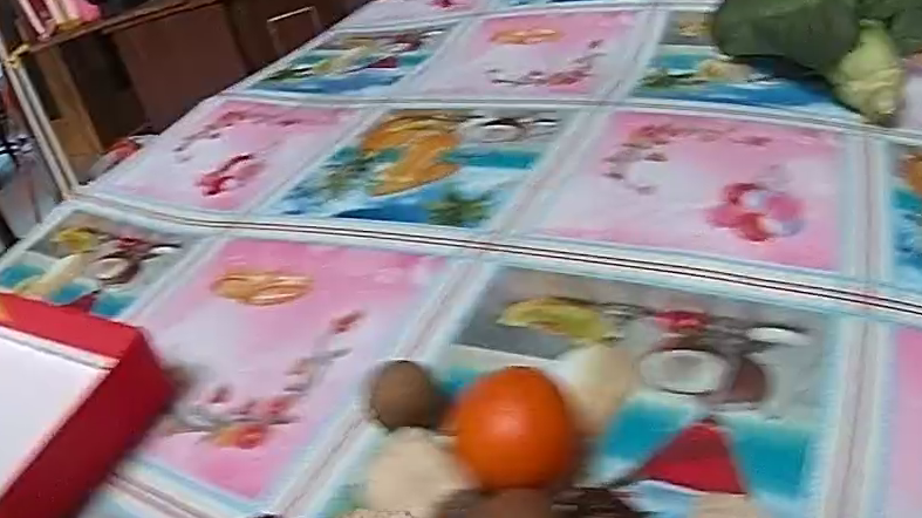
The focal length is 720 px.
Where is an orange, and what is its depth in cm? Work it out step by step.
Pixel: (518, 435)
Opposite edges: (454, 431), (577, 424)
Size in pixels = √((577 - 454)² + (431 - 424)²) = 123 px
True size ≈ 3.0 cm
Depth = focal length × true size / size in pixels = 720 × 3.0 / 123 = 17.6 cm
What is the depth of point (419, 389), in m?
0.208
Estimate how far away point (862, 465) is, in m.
0.159
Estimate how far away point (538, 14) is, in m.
0.485
